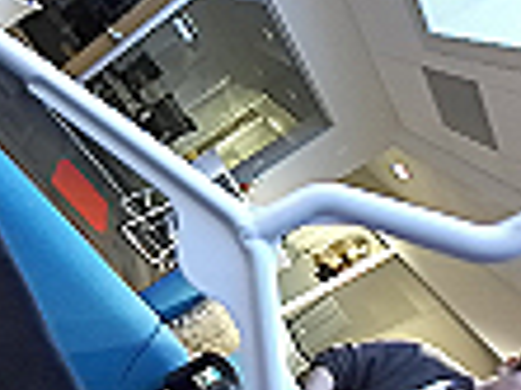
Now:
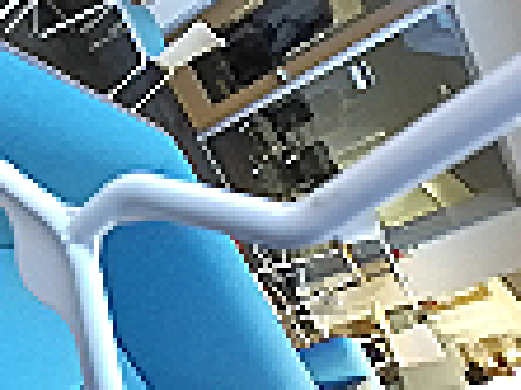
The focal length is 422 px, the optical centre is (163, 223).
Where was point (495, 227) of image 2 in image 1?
[317, 148]
